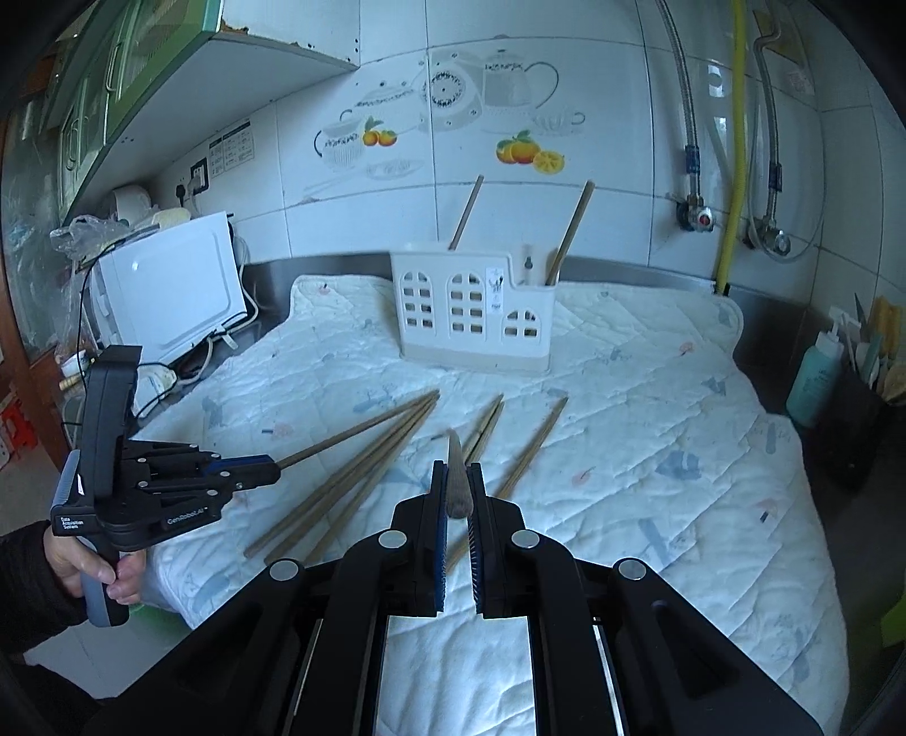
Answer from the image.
Q: The white house-shaped holder — how wide is it in reality, in centimetres?
A: 18.6
Q: How far is the white microwave near column 165, row 295 from the white house-shaped holder near column 470, row 306, in centimetres?
A: 54.6
Q: Determine whether the white microwave or the white house-shaped holder is closer to the camera.
A: white house-shaped holder
